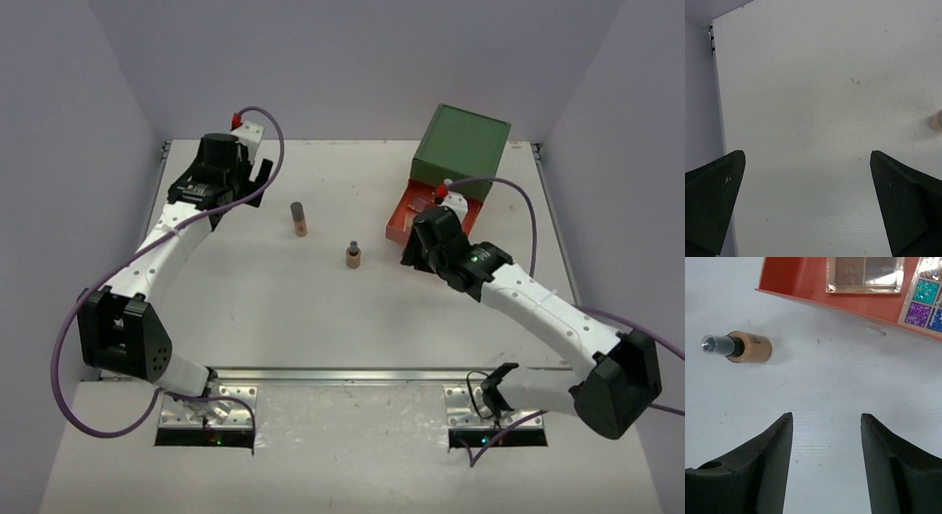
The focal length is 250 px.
How far into the scene is the brown palette @ [867, 259], counting from the camera? (in cm) About 21.2 cm.
Which of point [772, 336] and the shorter tube @ [741, 347] is at the front, depth-wise? The shorter tube @ [741, 347].
What's the distance to point [697, 291] from the camera position? (in cm) About 35.7 cm.
Given point [889, 499] and point [834, 412], return the one closer to the camera. Point [889, 499].
I'm wondering how far the brown palette @ [867, 259] is from point [772, 336]. (in cm) About 16.0 cm.
Give me the range from the camera to point [898, 289]. (in cm) About 21.0 cm.
From where this photo was taken, how far away is point [854, 373]? (in cm) About 29.6 cm.
